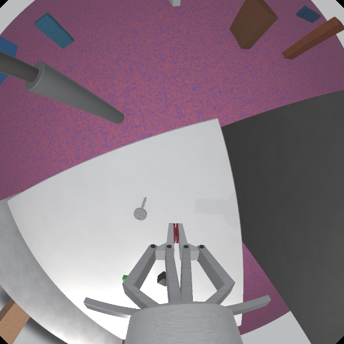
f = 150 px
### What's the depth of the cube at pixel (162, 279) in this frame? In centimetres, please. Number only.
29.8

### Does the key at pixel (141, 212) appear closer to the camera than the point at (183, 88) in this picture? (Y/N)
Y

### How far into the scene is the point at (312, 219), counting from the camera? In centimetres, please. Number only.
32.0

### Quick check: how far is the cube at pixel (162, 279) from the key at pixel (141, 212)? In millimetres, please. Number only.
187

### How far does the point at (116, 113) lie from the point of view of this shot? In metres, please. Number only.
0.816

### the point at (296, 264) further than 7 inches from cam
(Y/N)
Y

